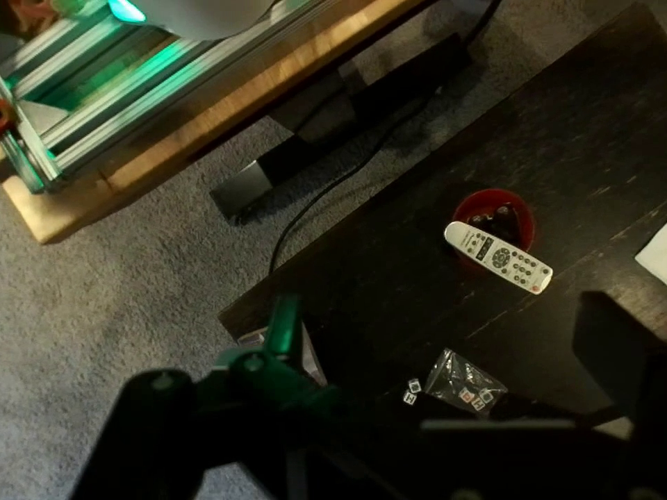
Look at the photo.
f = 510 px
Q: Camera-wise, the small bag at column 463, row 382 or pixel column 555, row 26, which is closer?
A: small bag at column 463, row 382
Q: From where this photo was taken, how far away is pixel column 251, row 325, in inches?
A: 33
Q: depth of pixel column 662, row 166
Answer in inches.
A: 28
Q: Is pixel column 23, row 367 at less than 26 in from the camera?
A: No
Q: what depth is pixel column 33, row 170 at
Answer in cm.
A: 48
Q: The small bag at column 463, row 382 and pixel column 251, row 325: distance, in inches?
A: 14
